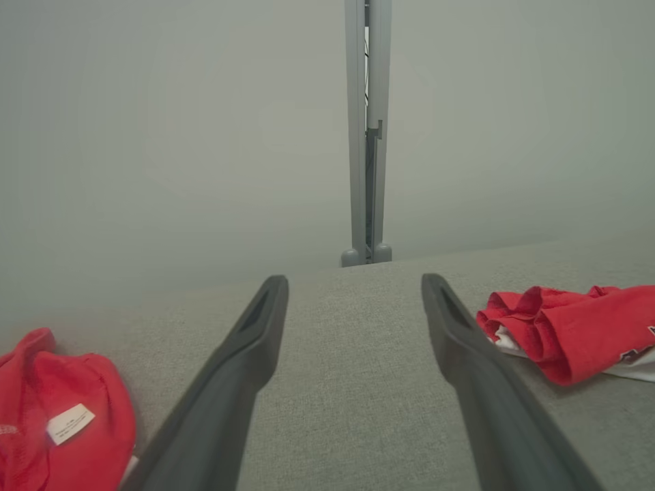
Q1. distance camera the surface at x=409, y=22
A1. About 550 mm.

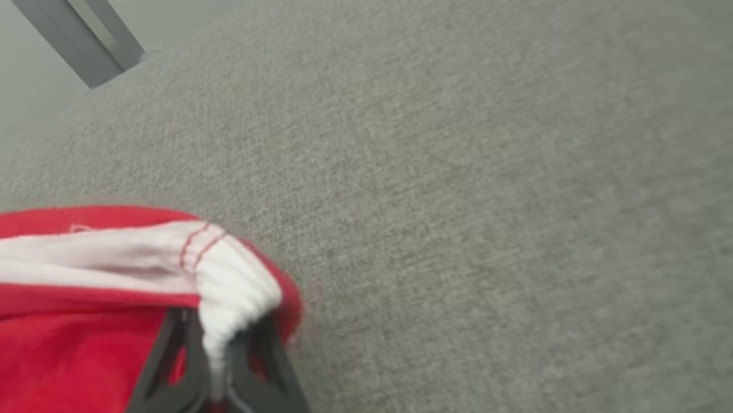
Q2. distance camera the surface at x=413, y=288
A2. About 120 mm.

